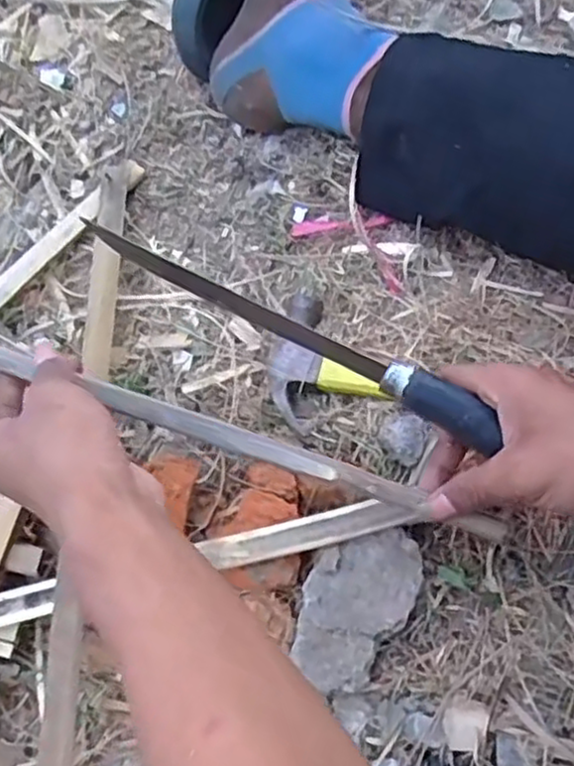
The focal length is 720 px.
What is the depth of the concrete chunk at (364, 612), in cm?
41.1
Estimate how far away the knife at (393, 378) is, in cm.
38.8
